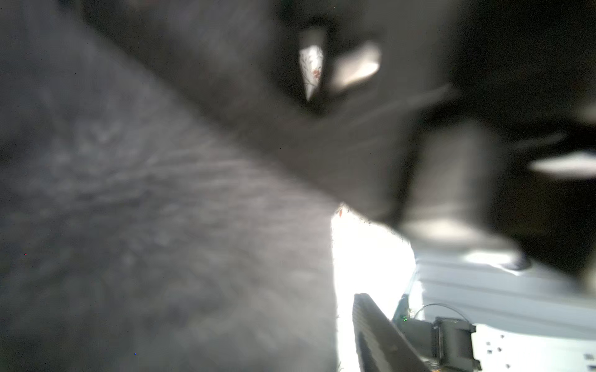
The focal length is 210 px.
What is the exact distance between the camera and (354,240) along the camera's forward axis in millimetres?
307

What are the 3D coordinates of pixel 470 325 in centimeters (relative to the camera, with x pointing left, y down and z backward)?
(-29.2, 22.2, -35.2)

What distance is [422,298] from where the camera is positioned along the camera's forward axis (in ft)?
2.129

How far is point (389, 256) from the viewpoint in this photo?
43.1 cm

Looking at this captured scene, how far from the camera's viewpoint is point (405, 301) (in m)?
0.495

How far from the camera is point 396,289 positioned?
45.0cm

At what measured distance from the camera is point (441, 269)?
62.1 cm

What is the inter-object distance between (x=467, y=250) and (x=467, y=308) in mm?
742

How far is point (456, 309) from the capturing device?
0.598 metres

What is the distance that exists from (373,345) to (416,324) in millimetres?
452

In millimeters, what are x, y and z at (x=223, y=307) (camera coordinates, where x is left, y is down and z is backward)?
(38, 60, -109)

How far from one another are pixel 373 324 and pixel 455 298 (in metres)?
0.731

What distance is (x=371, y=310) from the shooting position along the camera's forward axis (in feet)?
0.257

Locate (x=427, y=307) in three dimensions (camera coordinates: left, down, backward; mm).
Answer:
(-402, 351, -642)

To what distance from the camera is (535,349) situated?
28.9 centimetres
